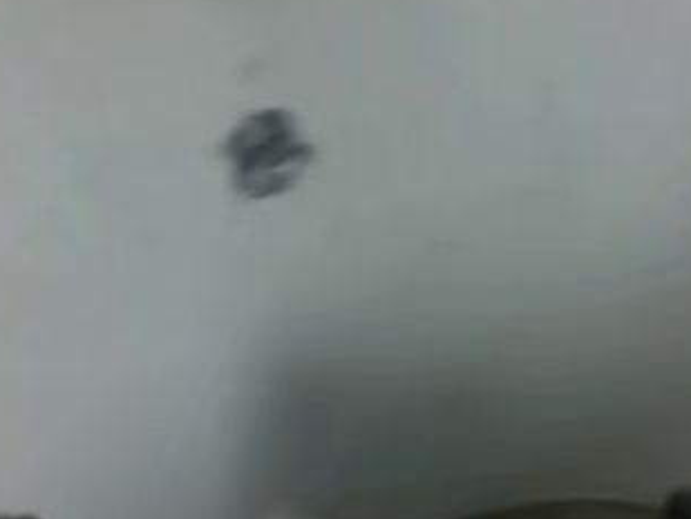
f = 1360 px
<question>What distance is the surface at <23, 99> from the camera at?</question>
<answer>15.7 cm.</answer>
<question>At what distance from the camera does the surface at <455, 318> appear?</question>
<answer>17.2 cm.</answer>
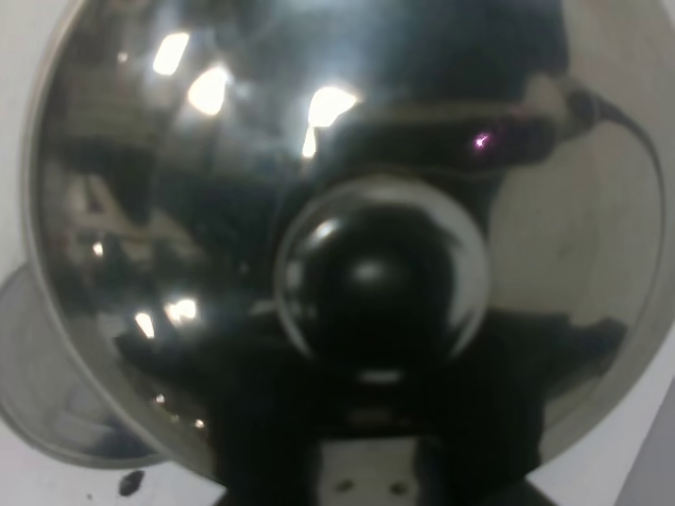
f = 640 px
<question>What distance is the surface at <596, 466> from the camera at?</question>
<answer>36.5 cm.</answer>
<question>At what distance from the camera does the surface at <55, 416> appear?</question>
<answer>22.5 cm.</answer>
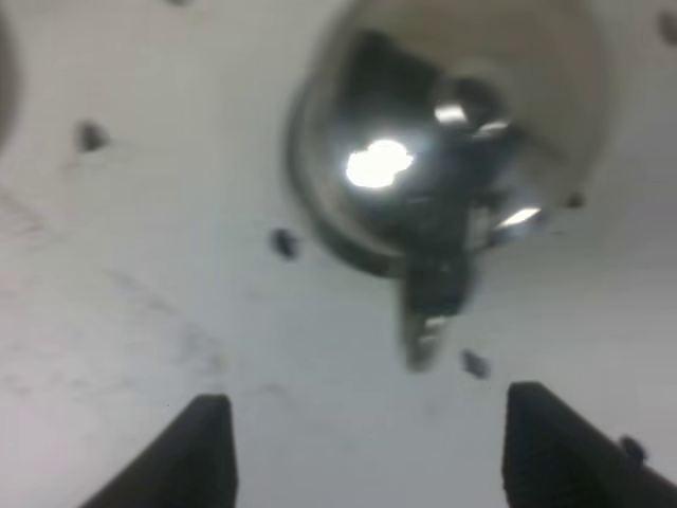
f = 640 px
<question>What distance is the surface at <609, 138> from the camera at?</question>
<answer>25.1 cm.</answer>
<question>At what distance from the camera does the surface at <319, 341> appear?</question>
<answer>24.8 cm.</answer>
